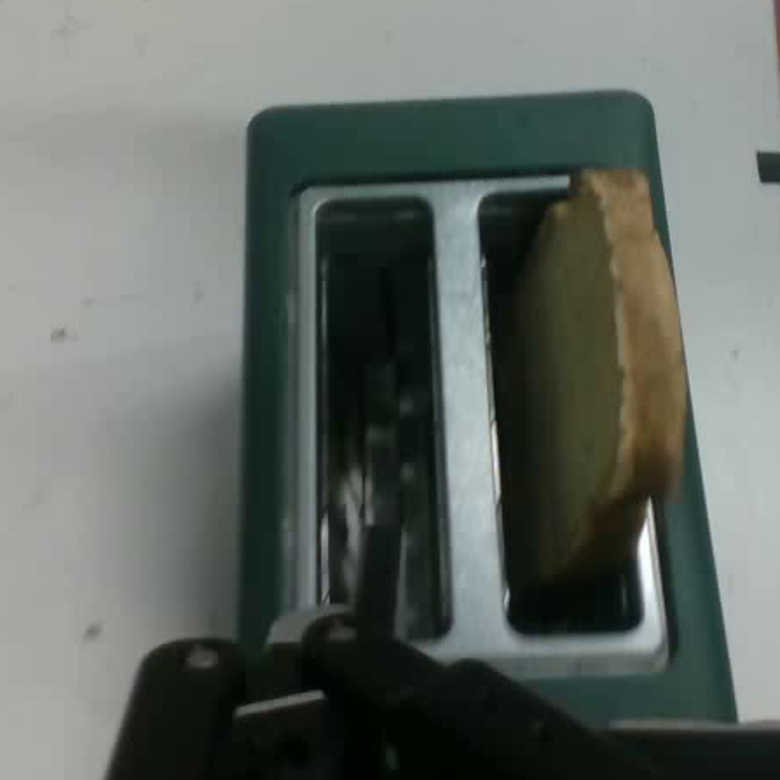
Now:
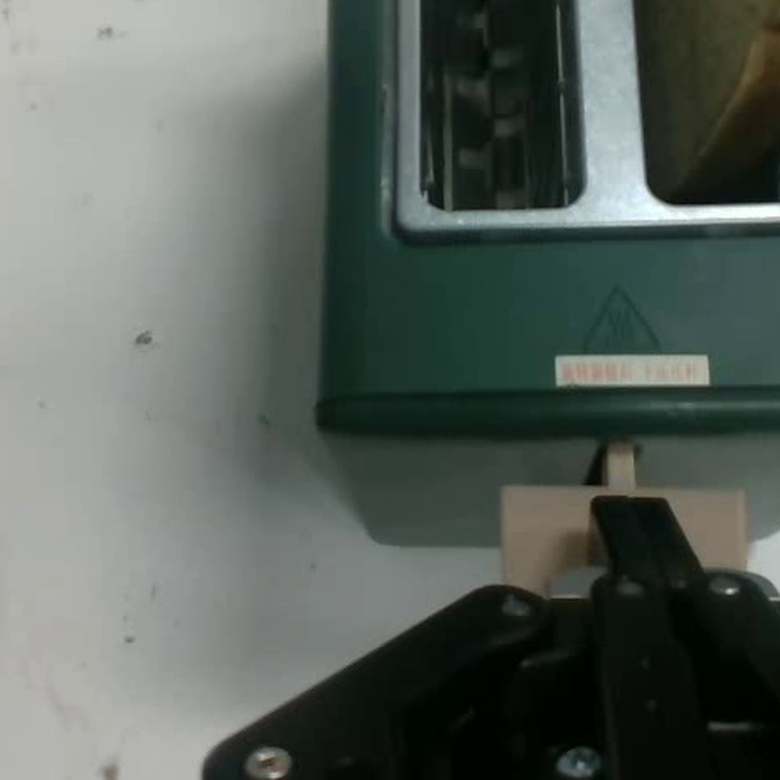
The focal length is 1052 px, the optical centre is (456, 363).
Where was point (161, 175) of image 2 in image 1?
[108, 471]
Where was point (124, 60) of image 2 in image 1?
[75, 361]
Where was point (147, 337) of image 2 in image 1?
[93, 632]
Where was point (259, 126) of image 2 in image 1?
[198, 421]
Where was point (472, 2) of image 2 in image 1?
[377, 358]
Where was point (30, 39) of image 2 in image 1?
out of view
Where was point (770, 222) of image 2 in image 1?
[604, 658]
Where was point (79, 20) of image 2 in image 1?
[34, 323]
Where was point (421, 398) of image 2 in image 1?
out of view
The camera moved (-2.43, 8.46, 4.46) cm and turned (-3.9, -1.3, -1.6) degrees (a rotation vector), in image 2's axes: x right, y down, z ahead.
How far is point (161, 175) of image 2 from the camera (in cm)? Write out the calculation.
Same point in image 1: (108, 471)
Lens distortion: small
Corrected for the turn = (108, 471) rotated by (3.9, 1.3, 1.6) degrees = (134, 389)
Shift in y = 389 - 175 = 214 px
Pixels from centre = 389 - 363 = 26 px
Depth = (focal length * move down - pixels from centre * move ahead) / shift = (1052 * 8.46 - 26 * 4.46) / 214 = (8899.92 - 115.96) / 214 = 8783.96 / 214 = 41.0 cm
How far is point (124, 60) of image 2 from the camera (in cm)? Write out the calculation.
Same point in image 1: (75, 361)
Lens distortion: small
Corrected for the turn = (75, 361) rotated by (3.9, 1.3, 1.6) degrees = (102, 279)
Shift in y = 279 - 60 = 219 px
Pixels from centre = 279 - 363 = -84 px
Depth = (focal length * move down - pixels from centre * move ahead) / shift = (1052 * 8.46 - (-84) * 4.46) / 219 = (8899.92 - (-374.64)) / 219 = 9274.56 / 219 = 42.3 cm
